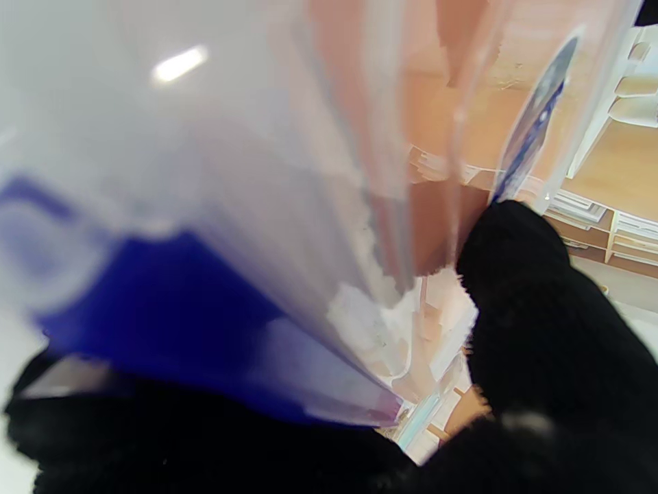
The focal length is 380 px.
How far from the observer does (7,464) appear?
10.4cm

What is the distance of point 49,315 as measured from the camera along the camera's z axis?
0.297 feet

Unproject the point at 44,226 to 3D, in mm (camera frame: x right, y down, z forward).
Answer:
(-66, -5, 82)

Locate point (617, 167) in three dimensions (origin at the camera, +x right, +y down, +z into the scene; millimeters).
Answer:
(482, -134, 667)

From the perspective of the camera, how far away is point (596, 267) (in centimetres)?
62.9

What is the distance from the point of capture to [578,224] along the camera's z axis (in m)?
0.682

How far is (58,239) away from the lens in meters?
0.085

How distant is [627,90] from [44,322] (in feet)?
2.954

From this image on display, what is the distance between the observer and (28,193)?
7.7cm

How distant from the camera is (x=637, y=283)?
588 mm

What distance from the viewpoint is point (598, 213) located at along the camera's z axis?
671 millimetres

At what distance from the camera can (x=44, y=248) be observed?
8.4 centimetres

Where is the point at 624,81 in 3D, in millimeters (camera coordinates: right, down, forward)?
(525, -295, 709)

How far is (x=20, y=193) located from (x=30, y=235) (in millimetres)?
10
